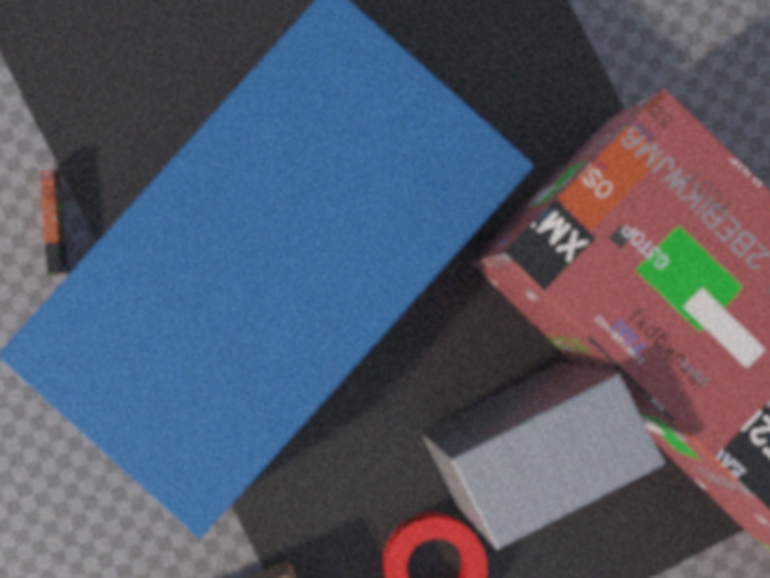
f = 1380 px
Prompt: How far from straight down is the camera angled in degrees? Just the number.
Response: 5

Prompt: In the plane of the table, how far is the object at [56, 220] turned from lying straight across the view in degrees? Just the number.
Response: 85

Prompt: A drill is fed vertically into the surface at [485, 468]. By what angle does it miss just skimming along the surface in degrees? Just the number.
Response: 90

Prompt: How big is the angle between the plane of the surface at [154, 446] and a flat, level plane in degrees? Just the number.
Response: 0

